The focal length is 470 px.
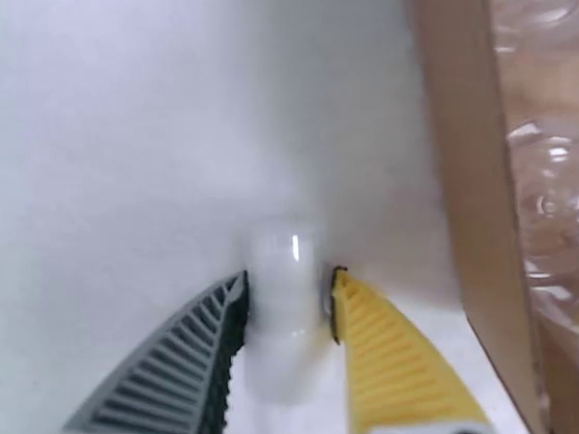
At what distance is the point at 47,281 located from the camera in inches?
5.60

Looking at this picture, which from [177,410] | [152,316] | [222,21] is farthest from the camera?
[152,316]

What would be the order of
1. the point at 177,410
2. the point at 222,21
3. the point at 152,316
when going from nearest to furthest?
the point at 177,410 < the point at 222,21 < the point at 152,316

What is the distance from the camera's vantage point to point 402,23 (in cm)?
12.1

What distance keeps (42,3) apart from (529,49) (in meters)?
0.13

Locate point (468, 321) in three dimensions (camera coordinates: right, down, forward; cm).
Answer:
(5.4, 3.1, 14.0)

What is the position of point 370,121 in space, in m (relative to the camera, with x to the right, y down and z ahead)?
(0.022, -0.026, 0.127)

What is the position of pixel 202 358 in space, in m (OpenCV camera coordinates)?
(-0.018, 0.029, 0.097)

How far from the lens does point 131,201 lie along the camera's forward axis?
5.33 inches

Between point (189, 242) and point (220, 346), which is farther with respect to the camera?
point (189, 242)

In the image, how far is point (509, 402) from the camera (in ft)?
0.48

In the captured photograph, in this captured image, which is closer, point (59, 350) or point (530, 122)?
point (530, 122)

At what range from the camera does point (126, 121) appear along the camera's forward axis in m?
0.13

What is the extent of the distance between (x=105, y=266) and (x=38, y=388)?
49mm

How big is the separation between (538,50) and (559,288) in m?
0.07

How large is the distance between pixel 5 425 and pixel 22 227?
2.71 inches

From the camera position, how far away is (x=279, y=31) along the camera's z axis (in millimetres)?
121

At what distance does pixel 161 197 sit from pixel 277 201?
3.3 cm

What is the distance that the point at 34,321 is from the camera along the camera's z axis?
146 millimetres

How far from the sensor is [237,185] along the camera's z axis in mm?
133

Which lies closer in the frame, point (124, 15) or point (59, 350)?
point (124, 15)

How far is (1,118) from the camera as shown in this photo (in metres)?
0.13

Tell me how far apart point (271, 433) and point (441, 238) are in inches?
3.22
